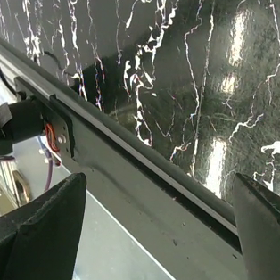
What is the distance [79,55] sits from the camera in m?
0.429

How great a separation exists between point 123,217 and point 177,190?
0.138 metres

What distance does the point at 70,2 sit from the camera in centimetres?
40.2

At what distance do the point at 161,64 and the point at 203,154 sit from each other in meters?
0.088

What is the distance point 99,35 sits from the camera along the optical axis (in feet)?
1.239

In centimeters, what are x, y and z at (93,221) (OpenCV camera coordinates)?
(-7.7, 13.6, 59.1)

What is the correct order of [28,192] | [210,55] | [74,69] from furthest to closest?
1. [28,192]
2. [74,69]
3. [210,55]

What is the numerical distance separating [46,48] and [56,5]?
0.084 metres

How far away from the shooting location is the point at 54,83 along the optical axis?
528 mm

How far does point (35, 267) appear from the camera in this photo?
92mm

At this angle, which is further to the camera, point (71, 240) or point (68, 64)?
point (68, 64)

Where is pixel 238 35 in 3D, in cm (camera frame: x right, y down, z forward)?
(6.7, -7.1, 23.3)

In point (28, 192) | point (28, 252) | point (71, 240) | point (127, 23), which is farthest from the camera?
point (28, 192)

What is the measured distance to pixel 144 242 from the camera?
45.4 centimetres

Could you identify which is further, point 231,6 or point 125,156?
point 125,156

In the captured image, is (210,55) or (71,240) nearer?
(71,240)

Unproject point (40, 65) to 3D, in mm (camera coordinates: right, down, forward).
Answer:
(-152, -115, 545)

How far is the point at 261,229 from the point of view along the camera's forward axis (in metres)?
0.106

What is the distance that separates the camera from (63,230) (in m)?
0.117

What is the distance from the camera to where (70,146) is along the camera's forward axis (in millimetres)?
536

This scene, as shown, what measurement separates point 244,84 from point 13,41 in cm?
47.9

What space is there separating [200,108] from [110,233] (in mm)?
322
